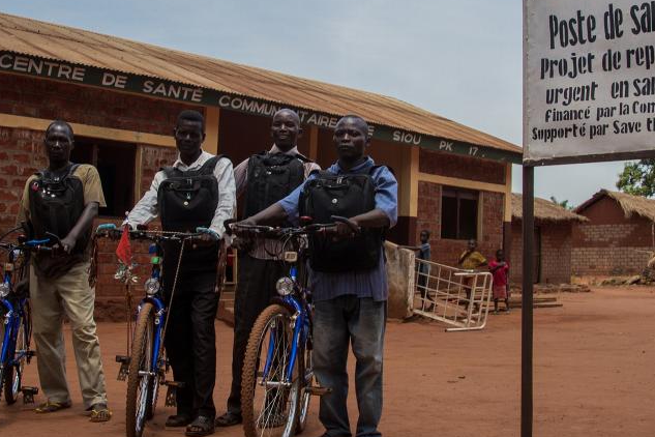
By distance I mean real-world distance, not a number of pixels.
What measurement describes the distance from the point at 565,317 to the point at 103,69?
9.22 meters

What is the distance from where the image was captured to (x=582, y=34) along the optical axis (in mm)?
4333

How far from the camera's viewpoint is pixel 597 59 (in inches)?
169

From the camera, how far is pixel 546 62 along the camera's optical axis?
175 inches

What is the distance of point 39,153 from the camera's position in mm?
11517

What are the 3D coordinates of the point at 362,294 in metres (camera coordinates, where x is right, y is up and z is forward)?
(0.19, -0.41, 4.73)

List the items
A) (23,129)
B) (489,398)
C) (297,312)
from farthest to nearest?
(23,129) > (489,398) > (297,312)

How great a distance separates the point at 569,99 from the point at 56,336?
3.51 meters

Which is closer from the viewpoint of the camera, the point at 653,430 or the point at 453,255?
the point at 653,430

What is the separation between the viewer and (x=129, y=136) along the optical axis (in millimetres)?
12417

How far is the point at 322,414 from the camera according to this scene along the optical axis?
16.2 ft

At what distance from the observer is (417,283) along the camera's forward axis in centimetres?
1565

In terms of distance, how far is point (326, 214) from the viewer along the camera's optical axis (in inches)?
186

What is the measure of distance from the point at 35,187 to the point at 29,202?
0.13m

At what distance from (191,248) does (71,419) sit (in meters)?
1.37

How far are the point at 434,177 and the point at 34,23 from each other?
821cm

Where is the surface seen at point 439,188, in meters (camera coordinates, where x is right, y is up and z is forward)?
(2.32, 0.61, 18.06)

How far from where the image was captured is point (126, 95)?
40.6 feet

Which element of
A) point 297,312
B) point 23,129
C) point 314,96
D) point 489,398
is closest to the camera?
point 297,312

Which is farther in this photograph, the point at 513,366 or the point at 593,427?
the point at 513,366

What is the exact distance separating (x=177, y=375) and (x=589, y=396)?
3.24 m

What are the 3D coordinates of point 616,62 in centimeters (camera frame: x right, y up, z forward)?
(141, 76, 422)

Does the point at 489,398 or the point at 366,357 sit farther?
the point at 489,398
